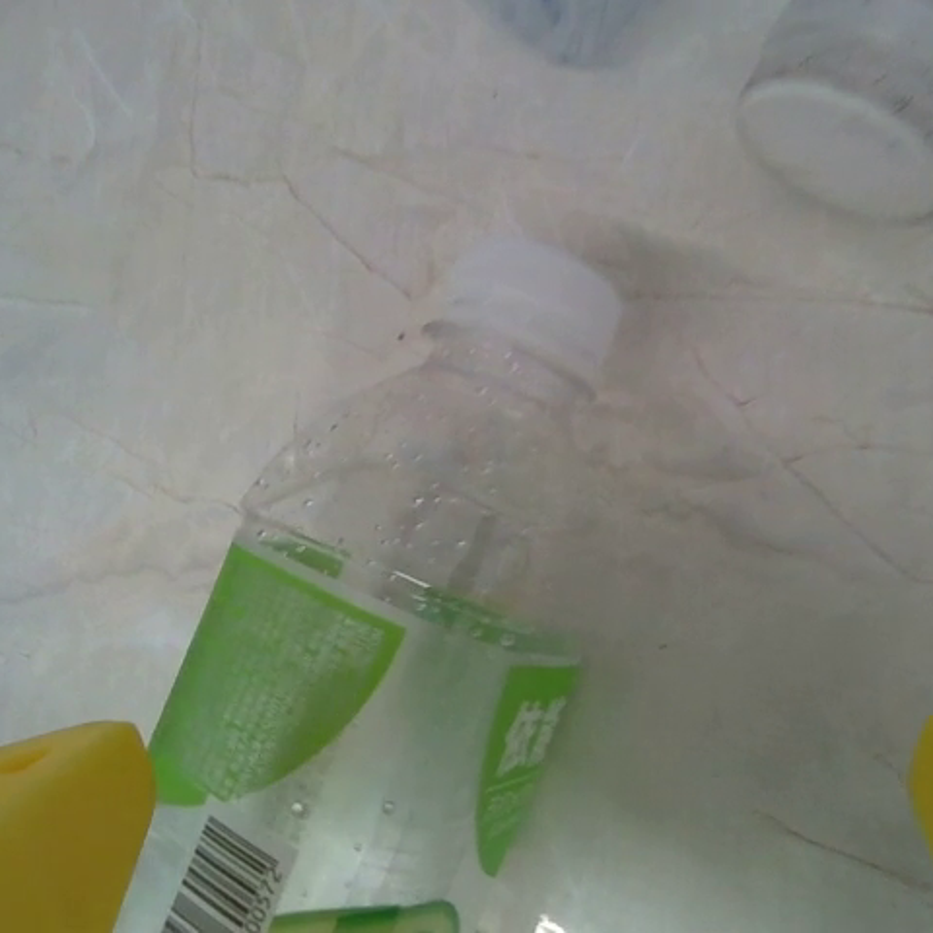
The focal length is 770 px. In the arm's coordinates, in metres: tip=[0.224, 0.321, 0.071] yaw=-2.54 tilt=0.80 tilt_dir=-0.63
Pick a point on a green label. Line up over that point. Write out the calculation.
Green label: at (370, 681)
Where the gripper would land: (628, 733)
Gap right in the picture ≈ -0.023 m
Gap up in the picture ≈ 0.009 m
Picture right, in the arm's axes = (cos(yaw), sin(yaw)) = (cos(-2.54), sin(-2.54)) = (-0.824, -0.566)
Picture up, in the arm's axes = (-sin(yaw), cos(yaw)) = (0.566, -0.824)
Move = gap right × picture right + gap up × picture up = -0.023 × (-0.824, -0.566) + 0.009 × (0.566, -0.824) = (0.024, 0.006) m
Target = tip + move = (0.224, 0.321) + (0.024, 0.006) = (0.248, 0.327) m
Length of the move = √(0.024² + 0.006²) = 0.025 m
Lined up to begin with (within 0.02 m)? 0.025 ≥ 0.02, so no
